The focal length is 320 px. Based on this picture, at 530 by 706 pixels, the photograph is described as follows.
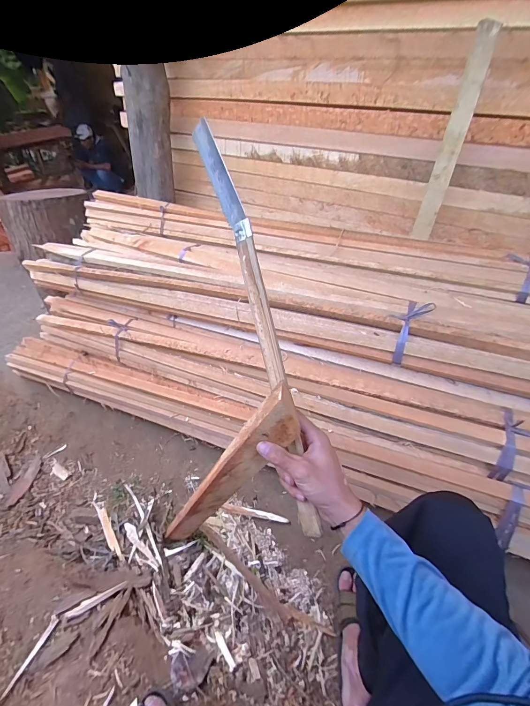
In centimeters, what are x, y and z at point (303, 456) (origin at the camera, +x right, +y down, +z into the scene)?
(4.9, 13.2, 41.0)

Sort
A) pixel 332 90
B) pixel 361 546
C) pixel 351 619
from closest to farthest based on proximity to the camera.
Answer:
pixel 361 546 → pixel 351 619 → pixel 332 90

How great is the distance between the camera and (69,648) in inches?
26.20

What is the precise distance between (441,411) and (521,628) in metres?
0.497

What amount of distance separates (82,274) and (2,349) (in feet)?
1.931

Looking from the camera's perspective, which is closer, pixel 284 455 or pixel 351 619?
pixel 284 455

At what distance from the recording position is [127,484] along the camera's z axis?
1.004m

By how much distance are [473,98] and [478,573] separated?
3.113 ft

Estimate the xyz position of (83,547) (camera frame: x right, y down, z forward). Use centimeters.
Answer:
(-48.4, 52.0, 85.9)

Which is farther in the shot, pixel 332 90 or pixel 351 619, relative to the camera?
pixel 332 90

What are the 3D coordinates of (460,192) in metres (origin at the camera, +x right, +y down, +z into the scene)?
(0.575, -0.470, 0.947)

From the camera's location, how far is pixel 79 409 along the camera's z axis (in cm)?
112.9

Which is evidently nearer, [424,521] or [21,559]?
[424,521]

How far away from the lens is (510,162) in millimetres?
862

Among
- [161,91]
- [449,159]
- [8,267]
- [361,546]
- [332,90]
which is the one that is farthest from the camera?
[8,267]

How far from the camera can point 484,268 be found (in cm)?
79.8

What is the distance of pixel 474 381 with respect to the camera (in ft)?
2.270

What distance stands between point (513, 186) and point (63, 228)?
1558 millimetres

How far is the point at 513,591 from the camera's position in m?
0.688

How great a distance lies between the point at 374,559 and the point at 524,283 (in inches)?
29.90

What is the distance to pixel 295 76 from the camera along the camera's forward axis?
1004 mm

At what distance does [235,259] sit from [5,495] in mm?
1008

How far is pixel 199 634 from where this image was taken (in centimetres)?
71.9
